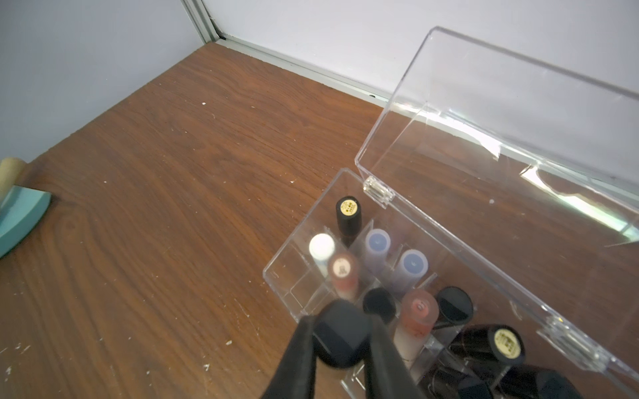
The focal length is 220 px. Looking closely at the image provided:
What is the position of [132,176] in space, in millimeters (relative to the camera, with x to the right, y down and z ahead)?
(-296, -33, 332)

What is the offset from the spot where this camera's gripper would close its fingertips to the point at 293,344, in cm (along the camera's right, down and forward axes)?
(-1.3, -0.5, -2.0)

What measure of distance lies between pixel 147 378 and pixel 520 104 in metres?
0.468

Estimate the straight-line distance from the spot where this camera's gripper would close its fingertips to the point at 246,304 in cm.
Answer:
16.4

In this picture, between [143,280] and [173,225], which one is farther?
[173,225]

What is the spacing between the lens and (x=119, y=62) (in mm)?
417

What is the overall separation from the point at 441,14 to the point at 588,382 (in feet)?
1.125

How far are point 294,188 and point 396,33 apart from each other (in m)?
0.231

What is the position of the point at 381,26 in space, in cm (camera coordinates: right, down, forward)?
(6.8, -21.6, 29.7)

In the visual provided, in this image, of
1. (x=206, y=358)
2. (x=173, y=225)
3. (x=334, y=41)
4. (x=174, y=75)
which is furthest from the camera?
(x=174, y=75)

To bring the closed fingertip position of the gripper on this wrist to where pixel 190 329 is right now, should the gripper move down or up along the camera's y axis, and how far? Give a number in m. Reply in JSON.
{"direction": "down", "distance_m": 0.069}

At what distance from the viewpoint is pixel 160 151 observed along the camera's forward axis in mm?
354

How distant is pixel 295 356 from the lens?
0.070 m

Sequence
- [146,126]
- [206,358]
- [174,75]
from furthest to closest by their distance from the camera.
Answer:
[174,75] → [146,126] → [206,358]

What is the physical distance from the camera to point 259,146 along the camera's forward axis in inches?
13.45

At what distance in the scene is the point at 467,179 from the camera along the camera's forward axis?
27.7cm

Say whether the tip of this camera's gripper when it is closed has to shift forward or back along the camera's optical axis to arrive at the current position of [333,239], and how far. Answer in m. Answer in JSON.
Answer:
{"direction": "forward", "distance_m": 0.066}

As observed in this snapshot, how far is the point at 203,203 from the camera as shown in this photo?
296 mm

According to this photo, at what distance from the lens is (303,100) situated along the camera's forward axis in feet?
1.272

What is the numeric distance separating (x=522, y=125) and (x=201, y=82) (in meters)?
0.539

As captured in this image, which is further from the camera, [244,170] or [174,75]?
[174,75]

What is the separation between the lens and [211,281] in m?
0.242

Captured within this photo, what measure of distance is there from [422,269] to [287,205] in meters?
0.182

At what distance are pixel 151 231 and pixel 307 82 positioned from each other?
0.331 metres

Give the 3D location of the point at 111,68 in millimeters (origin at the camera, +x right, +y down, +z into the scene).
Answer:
(-406, -228, 413)

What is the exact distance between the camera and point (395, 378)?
6.1 centimetres
